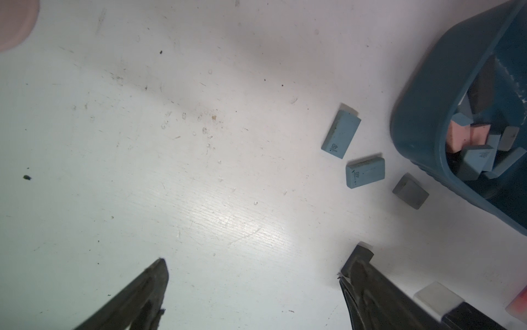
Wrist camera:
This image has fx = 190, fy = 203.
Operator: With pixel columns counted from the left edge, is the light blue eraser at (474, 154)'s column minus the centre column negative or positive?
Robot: positive
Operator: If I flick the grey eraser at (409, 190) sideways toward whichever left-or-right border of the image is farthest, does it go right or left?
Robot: left
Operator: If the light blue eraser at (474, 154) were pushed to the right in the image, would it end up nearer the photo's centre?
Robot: no
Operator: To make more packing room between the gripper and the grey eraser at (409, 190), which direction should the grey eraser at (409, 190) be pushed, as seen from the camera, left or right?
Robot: right
